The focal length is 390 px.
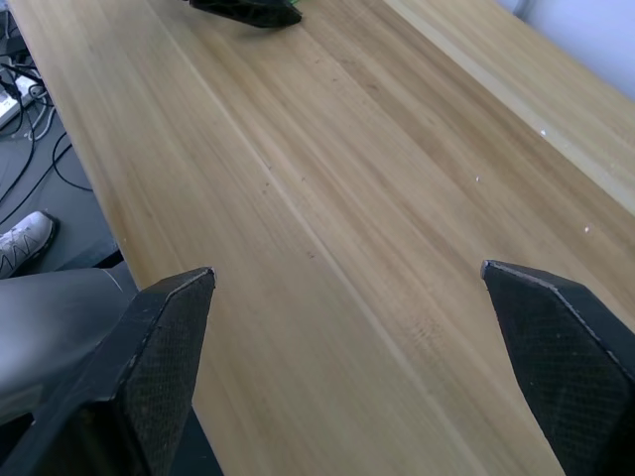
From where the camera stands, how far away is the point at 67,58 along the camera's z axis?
29.4 cm

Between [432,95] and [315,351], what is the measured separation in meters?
0.168

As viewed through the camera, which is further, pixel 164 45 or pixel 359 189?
pixel 164 45

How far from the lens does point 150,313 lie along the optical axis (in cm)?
6.9

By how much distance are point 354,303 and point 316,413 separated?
5.6cm

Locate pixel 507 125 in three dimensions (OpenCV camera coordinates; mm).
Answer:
(113, -65, 228)

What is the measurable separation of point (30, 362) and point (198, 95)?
0.736 feet

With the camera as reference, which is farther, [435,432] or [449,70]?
[449,70]

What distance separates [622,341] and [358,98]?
0.211 meters

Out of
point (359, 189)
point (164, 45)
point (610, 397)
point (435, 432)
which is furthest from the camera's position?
point (164, 45)

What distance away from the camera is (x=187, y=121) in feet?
0.836

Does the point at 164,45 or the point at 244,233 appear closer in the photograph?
the point at 244,233

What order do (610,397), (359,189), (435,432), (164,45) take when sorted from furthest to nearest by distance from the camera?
(164,45) → (359,189) → (435,432) → (610,397)

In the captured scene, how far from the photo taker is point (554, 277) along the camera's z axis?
80 millimetres

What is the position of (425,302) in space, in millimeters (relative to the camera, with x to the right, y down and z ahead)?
(54, 34, 195)

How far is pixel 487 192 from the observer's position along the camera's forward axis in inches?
8.40

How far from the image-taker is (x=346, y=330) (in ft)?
0.642

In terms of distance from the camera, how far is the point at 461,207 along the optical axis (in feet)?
0.694

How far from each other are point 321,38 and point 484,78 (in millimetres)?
111

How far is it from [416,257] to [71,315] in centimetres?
28.6

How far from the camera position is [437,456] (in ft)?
0.563

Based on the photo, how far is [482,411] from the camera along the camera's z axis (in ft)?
0.576

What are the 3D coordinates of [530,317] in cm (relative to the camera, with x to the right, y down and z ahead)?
(4.5, 1.8, 8.1)
